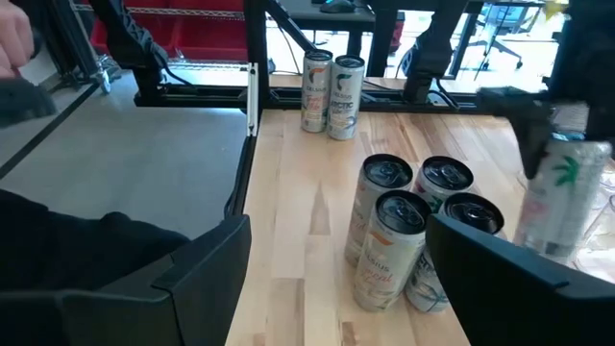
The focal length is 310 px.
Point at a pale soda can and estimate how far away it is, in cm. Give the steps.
Location: (445, 177)
Endpoints: (423, 163), (454, 193)
Size in the image = √((454 - 423)² + (193 - 163)²) = 43 px
Actual size ≈ 4.6 cm
Distance from the camera = focal length · actual size / size in the image = 310 · 4.6 / 43 = 33.2 cm
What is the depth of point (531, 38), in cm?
304.6
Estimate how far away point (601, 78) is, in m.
0.264
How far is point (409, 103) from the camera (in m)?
0.730
